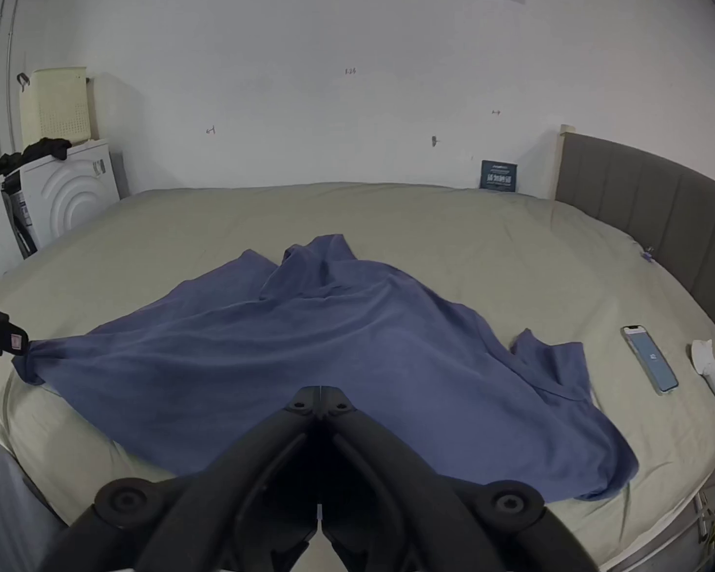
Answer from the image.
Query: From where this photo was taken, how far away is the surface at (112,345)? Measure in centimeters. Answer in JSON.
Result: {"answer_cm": 27.2}
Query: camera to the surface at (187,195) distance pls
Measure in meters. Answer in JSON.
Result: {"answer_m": 0.947}
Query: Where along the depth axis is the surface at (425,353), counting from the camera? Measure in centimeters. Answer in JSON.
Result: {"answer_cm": 30.0}
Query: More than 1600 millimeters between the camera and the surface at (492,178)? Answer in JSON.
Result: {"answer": false}
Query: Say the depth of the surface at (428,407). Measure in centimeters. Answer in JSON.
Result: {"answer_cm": 24.6}
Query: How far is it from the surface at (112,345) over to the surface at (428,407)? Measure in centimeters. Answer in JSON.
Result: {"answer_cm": 40.0}
